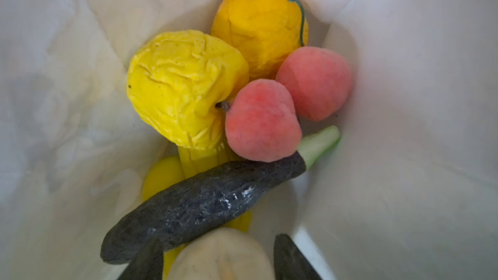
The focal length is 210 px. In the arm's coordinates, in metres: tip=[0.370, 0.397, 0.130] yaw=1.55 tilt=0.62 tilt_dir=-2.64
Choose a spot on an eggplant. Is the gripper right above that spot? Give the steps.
Eggplant: pixel (213, 196)
Where the gripper would land: (238, 215)
Gap right in the image ≈ -0.015 m
Gap up in the image ≈ 0.011 m
Image right, in the arm's axes = (cos(yaw), sin(yaw)) = (cos(1.55), sin(1.55)) = (0.021, 1.000)
Image up, in the arm's axes = (-sin(yaw), cos(yaw)) = (-1.000, 0.021)
Move = gap right × image right + gap up × image up = -0.015 × (0.021, 1.000) + 0.011 × (-1.000, 0.021) = (-0.011, -0.015) m
Goal = tip + move = (0.370, 0.397) + (-0.011, -0.015) = (0.359, 0.382) m
Distance to move = √((-0.011)² + (-0.015)²) = 0.019 m
Lined up (within 0.02 m)? 0.019 < 0.02, so yes
